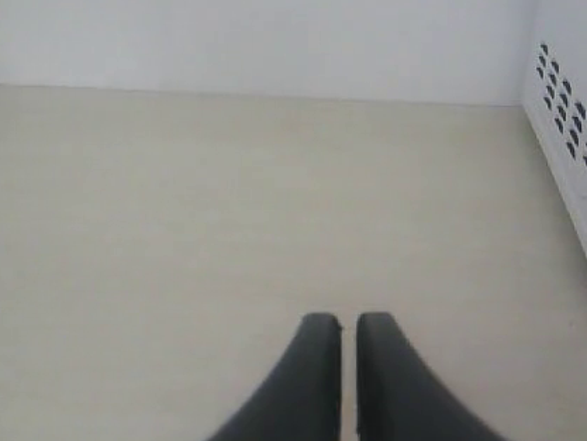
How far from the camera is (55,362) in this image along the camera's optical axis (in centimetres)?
36.7

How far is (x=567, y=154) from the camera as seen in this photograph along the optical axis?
467 mm

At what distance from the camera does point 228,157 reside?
0.552m

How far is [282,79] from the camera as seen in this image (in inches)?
25.30

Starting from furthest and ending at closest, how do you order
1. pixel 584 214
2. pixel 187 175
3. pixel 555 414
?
1. pixel 187 175
2. pixel 584 214
3. pixel 555 414

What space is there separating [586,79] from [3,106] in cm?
47.5

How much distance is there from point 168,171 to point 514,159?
0.276 m

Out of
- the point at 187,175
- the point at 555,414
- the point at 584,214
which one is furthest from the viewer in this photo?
the point at 187,175

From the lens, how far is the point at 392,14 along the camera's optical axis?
0.595 m

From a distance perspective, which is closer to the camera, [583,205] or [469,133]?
[583,205]

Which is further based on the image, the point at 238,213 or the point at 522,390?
the point at 238,213

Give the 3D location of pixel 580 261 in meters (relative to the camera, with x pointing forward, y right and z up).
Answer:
(0.440, 0.187, -0.027)

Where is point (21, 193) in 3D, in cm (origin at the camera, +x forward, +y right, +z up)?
(50.2, -18.8, 1.9)

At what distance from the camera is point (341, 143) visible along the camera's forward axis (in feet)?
1.891

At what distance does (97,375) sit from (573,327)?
0.259 m

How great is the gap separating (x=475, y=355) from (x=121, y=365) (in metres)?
0.184

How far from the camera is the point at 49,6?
2.060 feet

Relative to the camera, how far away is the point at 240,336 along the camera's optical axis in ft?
1.253

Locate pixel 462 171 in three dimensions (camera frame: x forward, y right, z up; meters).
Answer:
(0.538, 0.134, 0.039)

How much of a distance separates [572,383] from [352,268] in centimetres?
14.4

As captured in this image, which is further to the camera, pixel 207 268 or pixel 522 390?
pixel 207 268

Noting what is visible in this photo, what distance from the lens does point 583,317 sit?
39.5 centimetres

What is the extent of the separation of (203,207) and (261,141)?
0.110 m
